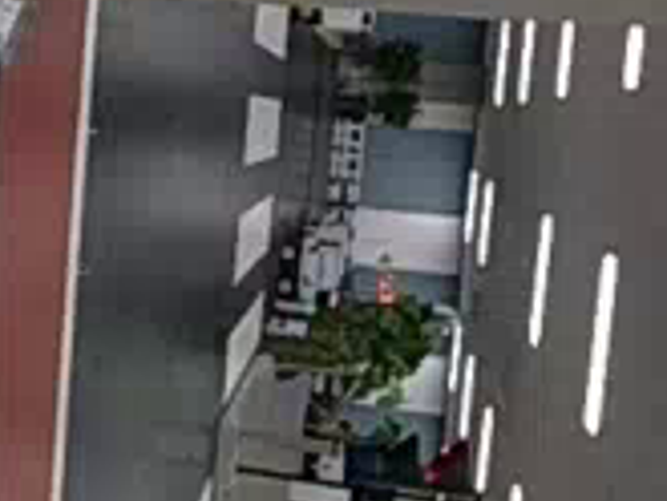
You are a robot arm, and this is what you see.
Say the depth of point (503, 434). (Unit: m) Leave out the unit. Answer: 9.67
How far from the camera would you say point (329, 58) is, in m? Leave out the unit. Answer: 11.75
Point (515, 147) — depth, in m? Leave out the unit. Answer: 10.48
